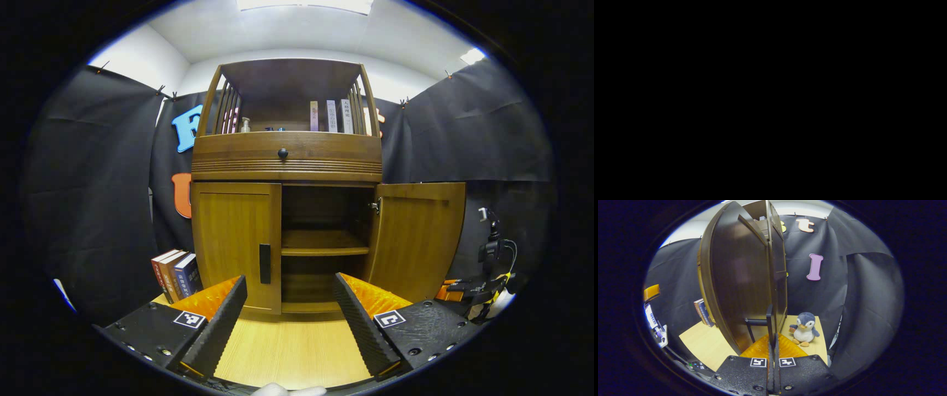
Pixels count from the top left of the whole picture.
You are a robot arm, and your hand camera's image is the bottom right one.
How far back from the lens is point [723, 333], in m? Answer: 0.101
Quick check: how far is point [706, 263] from the plush penguin located at [804, 329], in m? Answer: 0.461
The plush penguin located at [804, 329] vs point [714, 311]: is the first one farther from the camera? Write 1 for yes and 0 for no. Answer: 1
I want to know how far point [703, 315] is from the camera. Answer in m. Answer: 0.567
